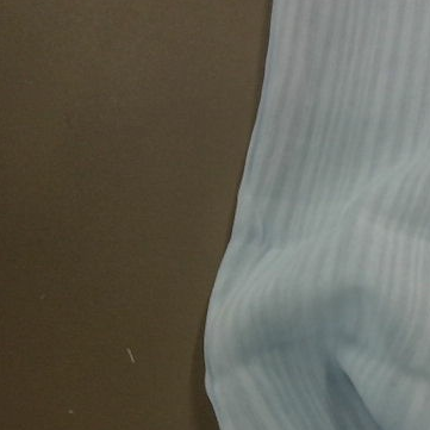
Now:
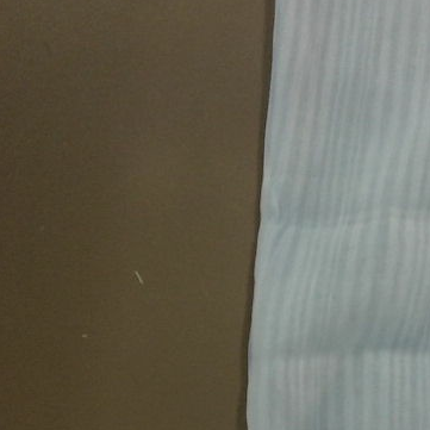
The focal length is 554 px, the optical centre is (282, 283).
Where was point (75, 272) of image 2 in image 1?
[70, 344]
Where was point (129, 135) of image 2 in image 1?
[137, 210]
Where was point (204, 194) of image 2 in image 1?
[205, 275]
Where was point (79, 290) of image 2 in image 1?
[71, 363]
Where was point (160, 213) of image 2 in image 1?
[159, 292]
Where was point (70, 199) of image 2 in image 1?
[74, 270]
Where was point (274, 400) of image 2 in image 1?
out of view
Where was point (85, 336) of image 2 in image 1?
[72, 412]
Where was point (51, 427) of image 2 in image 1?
out of view
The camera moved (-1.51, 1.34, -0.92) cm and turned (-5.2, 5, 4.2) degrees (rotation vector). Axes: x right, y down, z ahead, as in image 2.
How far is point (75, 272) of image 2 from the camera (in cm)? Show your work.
In image 1: (70, 344)
Lens distortion: small
Corrected for the turn = (70, 344) rotated by (5.2, -5, -4.2) degrees = (18, 312)
Shift in x = 18 − 75 = -57 px
Pixels from centre = 18 − 282 = -264 px
Depth = (focal length × move right − pixels from centre × move ahead) / shift = (554 × (-1.51) − (-264) × (-0.92)) / (-57) = (-836.54 − 242.88) / (-57) = -1079.42 / (-57) = 18.9 cm
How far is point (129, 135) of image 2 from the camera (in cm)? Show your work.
In image 1: (137, 210)
Lens distortion: small
Corrected for the turn = (137, 210) rotated by (5.2, -5, -4.2) degrees = (74, 169)
Shift in x = 74 − 129 = -55 px
Pixels from centre = 74 − 282 = -208 px
Depth = (focal length × move right − pixels from centre × move ahead) / shift = (554 × (-1.51) − (-208) × (-0.92)) / (-55) = (-836.54 − 191.36) / (-55) = -1027.9 / (-55) = 18.7 cm
